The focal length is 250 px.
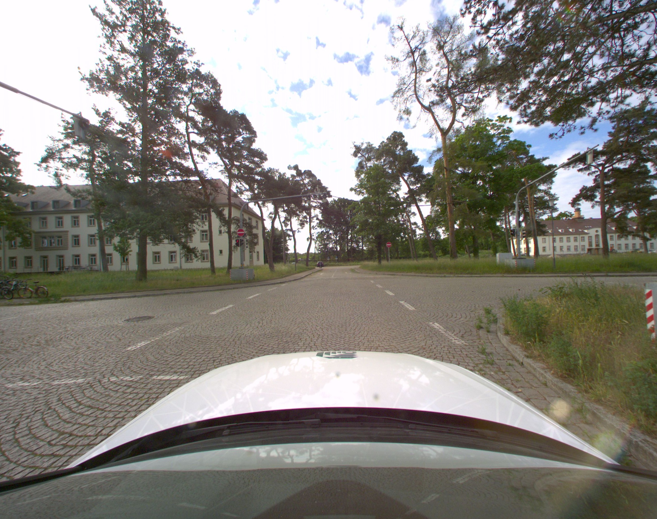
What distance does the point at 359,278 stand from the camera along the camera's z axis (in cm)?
2034

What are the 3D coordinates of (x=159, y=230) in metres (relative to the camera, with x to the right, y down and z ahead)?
(-10.04, -1.54, 14.17)

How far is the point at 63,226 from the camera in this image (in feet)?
146

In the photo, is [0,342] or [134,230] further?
[134,230]

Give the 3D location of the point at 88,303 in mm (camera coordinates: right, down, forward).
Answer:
(-11093, 2039, 11146)

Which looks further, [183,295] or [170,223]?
[170,223]

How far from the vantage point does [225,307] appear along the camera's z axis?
8715 millimetres

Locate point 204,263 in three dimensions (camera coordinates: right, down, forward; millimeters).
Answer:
(-22720, 963, 43408)

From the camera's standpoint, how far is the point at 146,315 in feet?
26.1

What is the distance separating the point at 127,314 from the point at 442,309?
10049mm

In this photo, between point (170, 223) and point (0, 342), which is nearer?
point (0, 342)

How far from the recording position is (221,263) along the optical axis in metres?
43.3

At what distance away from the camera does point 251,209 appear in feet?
185

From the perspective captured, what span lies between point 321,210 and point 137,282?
33968 mm

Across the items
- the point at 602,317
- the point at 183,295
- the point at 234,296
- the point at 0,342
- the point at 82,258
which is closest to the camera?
the point at 602,317

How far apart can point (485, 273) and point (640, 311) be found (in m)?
18.6

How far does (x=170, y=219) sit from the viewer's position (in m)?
16.3

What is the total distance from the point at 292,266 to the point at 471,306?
28.0 m

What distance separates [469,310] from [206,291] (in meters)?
14.2

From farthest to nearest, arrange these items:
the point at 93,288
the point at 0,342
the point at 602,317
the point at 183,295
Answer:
the point at 93,288 → the point at 183,295 → the point at 0,342 → the point at 602,317

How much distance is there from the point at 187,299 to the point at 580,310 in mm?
13146

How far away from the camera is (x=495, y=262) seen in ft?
66.3

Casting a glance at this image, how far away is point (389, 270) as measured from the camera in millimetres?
27374
